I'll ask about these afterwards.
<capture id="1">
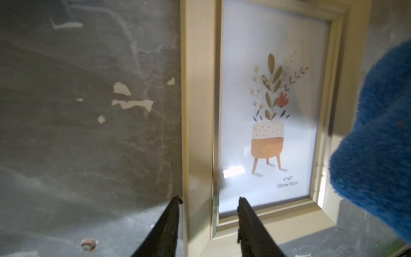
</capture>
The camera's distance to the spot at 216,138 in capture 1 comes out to 0.103 m.
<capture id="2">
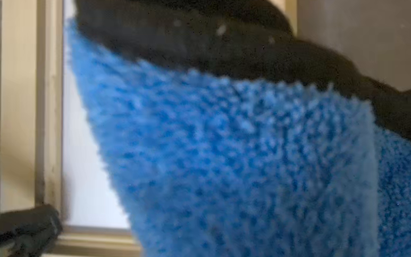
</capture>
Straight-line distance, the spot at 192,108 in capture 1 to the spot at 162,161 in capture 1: 0.043 m.
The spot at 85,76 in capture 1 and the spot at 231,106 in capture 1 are 0.092 m apart.
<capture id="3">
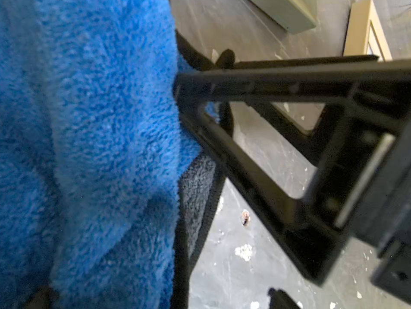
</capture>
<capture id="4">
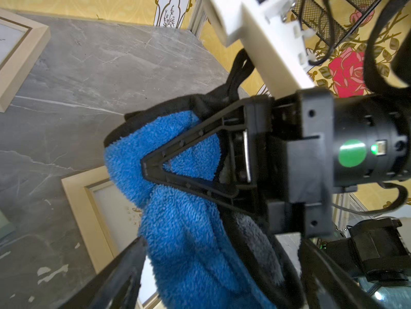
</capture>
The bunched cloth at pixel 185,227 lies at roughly 0.104 m from the camera.
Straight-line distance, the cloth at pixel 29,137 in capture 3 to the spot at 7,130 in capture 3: 0.007 m.
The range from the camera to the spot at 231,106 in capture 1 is 0.106 m.
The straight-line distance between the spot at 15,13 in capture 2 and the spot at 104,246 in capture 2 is 0.118 m.
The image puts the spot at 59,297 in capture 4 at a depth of 0.188 m.
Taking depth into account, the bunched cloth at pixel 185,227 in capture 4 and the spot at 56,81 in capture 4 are 0.351 m apart.
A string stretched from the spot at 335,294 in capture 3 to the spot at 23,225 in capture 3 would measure 0.317 m.
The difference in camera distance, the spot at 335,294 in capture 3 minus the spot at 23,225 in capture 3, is 0.235 m.
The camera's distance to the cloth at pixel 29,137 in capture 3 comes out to 0.088 m.
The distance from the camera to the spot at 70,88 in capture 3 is 0.081 m.
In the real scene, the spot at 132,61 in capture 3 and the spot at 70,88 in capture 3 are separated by 0.023 m, point to point.
